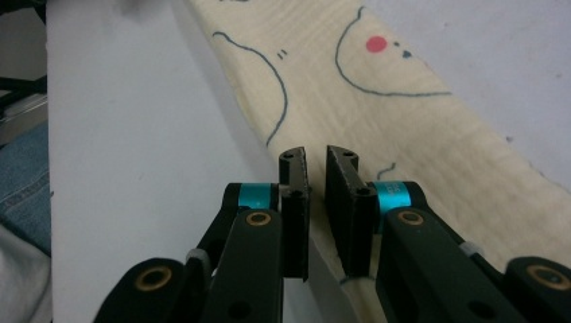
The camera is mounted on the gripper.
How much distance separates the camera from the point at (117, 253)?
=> Approximately 0.128m.
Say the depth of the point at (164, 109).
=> Roughly 0.160m from the viewpoint.
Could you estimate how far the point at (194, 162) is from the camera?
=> I'd say 0.139m.
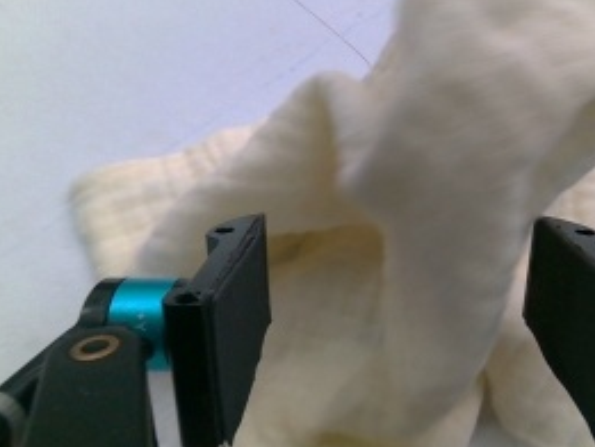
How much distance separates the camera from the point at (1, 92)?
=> Approximately 0.193m.
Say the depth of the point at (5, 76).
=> Roughly 0.196m from the viewpoint.
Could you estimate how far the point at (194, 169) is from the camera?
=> I'd say 0.181m.
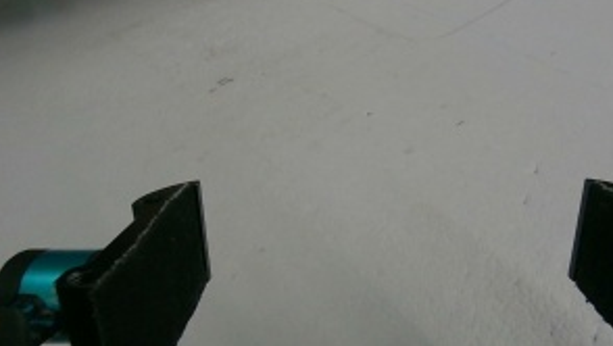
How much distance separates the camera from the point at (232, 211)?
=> Approximately 0.186m.
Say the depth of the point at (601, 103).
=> Roughly 0.217m from the viewpoint.
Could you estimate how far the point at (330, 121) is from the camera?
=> I'd say 0.221m.
